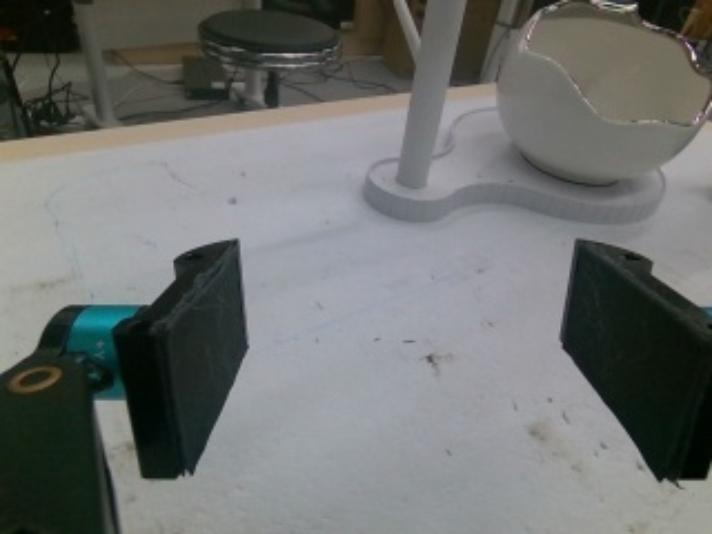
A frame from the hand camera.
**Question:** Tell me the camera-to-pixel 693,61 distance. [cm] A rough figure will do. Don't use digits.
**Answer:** Thirty-three centimetres

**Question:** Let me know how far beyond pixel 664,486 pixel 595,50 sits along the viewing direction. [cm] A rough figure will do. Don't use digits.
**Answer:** Seventeen centimetres

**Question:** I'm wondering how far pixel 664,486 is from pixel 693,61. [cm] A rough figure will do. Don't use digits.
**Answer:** Twenty-nine centimetres

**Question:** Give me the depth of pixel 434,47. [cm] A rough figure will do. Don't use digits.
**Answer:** Twenty-six centimetres

